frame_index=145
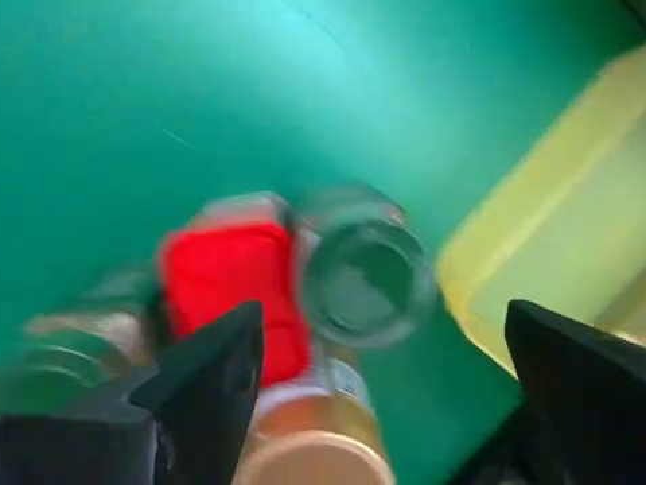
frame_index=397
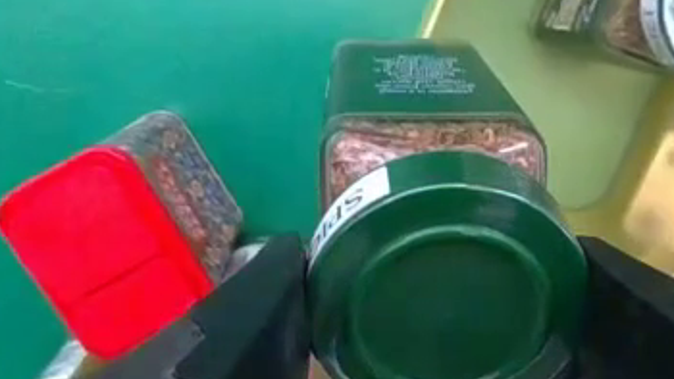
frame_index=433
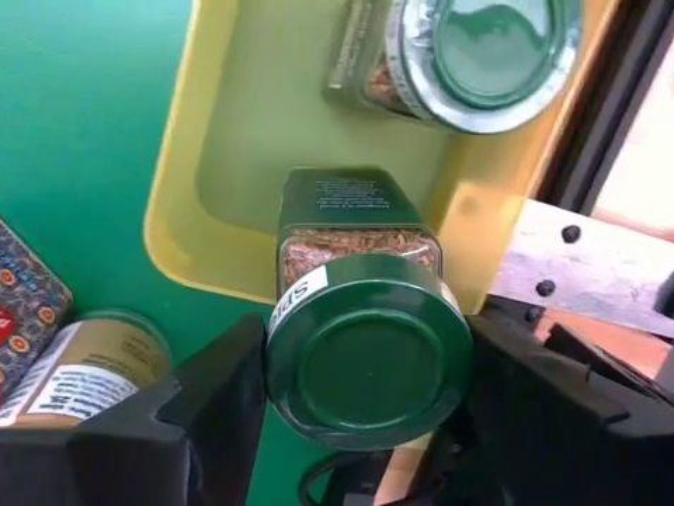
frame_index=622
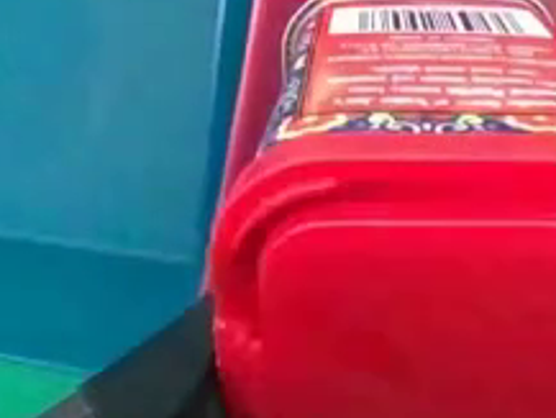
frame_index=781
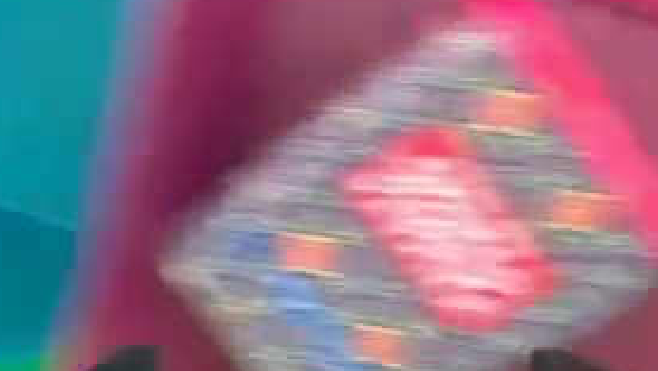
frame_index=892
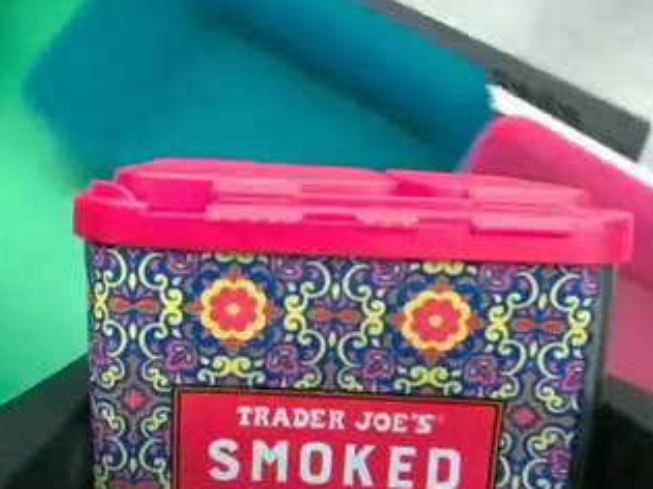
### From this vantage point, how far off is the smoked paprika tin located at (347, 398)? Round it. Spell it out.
Eight centimetres.

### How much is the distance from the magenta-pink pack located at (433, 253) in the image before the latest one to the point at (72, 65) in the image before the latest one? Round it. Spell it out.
Eleven centimetres.

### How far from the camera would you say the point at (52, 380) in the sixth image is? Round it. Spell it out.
Nine centimetres.

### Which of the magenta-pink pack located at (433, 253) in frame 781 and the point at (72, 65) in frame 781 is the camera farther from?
The point at (72, 65) in frame 781.

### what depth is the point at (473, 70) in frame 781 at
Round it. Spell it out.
Fourteen centimetres.

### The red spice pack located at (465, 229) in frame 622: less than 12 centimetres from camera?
Yep.

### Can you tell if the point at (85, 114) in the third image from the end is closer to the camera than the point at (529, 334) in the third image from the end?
Nope.

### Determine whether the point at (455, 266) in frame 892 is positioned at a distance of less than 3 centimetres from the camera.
Nope.

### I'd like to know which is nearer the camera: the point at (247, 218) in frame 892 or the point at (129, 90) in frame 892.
The point at (247, 218) in frame 892.

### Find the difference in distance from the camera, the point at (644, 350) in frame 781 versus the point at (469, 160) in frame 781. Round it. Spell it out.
Five centimetres.

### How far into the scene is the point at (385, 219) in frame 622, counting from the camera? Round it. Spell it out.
Seven centimetres.

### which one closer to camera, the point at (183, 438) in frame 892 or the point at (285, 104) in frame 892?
The point at (183, 438) in frame 892.

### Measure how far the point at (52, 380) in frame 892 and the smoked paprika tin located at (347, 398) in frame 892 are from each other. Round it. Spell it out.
Four centimetres.

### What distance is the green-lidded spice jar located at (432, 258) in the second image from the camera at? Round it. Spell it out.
Nine centimetres.

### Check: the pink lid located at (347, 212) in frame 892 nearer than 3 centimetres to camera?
Nope.

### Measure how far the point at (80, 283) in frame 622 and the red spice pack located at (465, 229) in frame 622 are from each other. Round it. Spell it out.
Eighteen centimetres.

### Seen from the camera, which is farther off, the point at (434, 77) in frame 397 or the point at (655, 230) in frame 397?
The point at (655, 230) in frame 397.

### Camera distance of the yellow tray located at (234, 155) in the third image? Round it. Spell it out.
Twenty-one centimetres.

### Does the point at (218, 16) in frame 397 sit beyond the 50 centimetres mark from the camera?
Nope.

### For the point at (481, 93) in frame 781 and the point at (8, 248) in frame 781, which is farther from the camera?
The point at (8, 248) in frame 781.

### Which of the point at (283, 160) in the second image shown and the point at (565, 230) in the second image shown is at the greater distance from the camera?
The point at (283, 160) in the second image shown.

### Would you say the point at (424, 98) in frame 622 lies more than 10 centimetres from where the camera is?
Nope.

